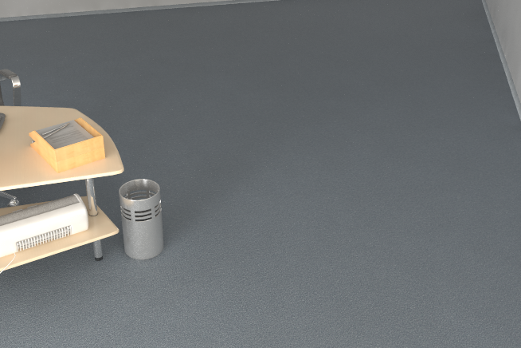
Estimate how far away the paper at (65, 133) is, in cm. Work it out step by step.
Opposite edges: (36, 131), (93, 136)
True size ~ 26.0 cm
Apparent size = sqrt((93 - 36)**2 + (136 - 131)**2) = 57 px
Focal length ~ 710 px
Depth = focal length * true size / apparent size = 710 * 26.0 / 57 = 323.9 cm
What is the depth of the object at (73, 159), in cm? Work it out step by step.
Opposite edges: (30, 146), (105, 150)
True size ~ 34.0 cm
Apparent size = sqrt((105 - 30)**2 + (150 - 146)**2) = 75 px
Depth = focal length * true size / apparent size = 710 * 34.0 / 75 = 321.9 cm
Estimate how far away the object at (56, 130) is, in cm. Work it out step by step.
Opposite edges: (43, 136), (69, 123)
True size ~ 13.8 cm
Apparent size = sqrt((69 - 43)**2 + (136 - 123)**2) = 29 px
Depth = focal length * true size / apparent size = 710 * 13.8 / 29 = 337.9 cm
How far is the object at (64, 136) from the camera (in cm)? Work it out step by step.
Opposite edges: (33, 143), (92, 126)
True size ~ 27.8 cm
Apparent size = sqrt((92 - 33)**2 + (143 - 126)**2) = 61 px
Depth = focal length * true size / apparent size = 710 * 27.8 / 61 = 323.6 cm
